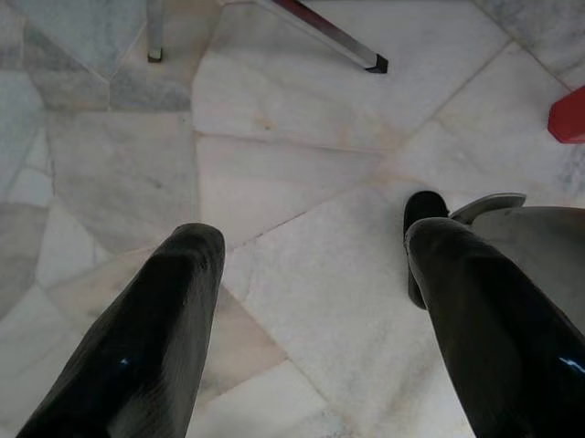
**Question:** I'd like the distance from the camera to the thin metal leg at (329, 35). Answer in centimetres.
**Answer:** 48 cm

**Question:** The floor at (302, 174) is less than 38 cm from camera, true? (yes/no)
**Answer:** no

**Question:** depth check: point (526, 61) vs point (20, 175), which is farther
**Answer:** point (20, 175)

